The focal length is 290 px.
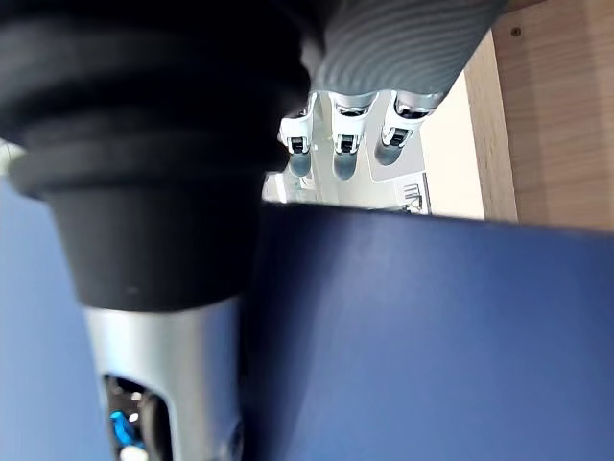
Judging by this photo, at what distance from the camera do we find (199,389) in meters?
0.067

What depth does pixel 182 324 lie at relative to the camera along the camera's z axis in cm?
6.2

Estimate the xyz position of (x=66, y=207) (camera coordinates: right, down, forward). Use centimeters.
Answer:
(-4.4, -0.7, 5.5)

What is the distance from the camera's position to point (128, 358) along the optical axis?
63mm

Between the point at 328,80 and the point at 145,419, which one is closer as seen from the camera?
the point at 145,419

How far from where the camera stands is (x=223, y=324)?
67 millimetres

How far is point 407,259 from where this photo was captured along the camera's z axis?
0.238 feet

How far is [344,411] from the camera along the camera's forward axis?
0.082m

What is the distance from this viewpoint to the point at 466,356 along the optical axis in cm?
7.7

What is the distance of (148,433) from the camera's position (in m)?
0.064

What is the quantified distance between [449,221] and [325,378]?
0.053 m

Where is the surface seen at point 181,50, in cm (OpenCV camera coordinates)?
(-1.9, -3.1, 4.7)

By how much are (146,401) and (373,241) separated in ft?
0.210

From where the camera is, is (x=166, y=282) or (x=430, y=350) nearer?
(x=166, y=282)

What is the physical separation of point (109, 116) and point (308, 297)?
0.188ft

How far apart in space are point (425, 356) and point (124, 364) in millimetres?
75

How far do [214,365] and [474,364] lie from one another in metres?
0.067

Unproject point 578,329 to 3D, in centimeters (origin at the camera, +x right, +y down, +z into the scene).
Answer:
(6.8, 2.1, 6.8)

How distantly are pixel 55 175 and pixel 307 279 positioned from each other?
5.7 centimetres

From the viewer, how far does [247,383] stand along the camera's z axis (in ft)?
0.269
